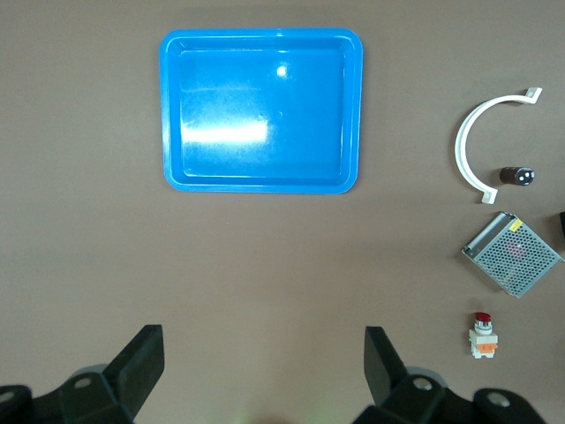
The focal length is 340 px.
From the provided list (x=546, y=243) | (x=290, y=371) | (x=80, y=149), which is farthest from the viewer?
(x=290, y=371)

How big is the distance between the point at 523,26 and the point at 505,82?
0.088m

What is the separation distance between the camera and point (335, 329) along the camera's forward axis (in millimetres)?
657

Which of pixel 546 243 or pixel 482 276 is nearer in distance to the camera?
pixel 546 243

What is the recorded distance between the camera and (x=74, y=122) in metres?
0.615

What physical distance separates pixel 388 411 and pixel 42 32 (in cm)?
76.9

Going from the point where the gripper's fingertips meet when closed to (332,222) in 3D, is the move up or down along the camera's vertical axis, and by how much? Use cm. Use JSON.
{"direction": "up", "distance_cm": 5.1}

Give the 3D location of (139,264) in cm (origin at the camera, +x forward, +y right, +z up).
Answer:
(65.5, -28.1, -9.4)

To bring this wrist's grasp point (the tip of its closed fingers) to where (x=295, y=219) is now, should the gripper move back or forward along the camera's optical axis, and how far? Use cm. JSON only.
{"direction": "forward", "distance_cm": 46.0}

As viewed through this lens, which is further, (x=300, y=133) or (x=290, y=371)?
(x=290, y=371)

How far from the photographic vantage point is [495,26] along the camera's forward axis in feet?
1.812

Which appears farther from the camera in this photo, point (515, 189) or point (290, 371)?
point (290, 371)

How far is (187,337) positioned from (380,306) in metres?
0.381

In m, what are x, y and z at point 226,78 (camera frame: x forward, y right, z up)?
(0.587, -0.101, 0.237)

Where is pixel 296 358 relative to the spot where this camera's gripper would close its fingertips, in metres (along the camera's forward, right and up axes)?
(0.508, 0.032, -0.218)

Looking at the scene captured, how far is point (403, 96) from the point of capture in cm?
57.9

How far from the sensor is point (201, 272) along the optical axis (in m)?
0.651

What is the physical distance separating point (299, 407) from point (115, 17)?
805mm

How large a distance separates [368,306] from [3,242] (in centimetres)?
71.7

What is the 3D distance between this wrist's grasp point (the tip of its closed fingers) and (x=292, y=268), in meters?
0.478

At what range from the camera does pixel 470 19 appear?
1.813 ft

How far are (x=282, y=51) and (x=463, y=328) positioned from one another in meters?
0.600

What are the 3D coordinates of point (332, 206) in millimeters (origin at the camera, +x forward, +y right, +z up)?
(617, 85, 17)

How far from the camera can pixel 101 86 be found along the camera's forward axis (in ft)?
1.974

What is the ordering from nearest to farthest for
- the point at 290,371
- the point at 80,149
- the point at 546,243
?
the point at 546,243 < the point at 80,149 < the point at 290,371

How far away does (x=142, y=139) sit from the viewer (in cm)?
61.4

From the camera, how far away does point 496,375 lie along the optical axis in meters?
0.656
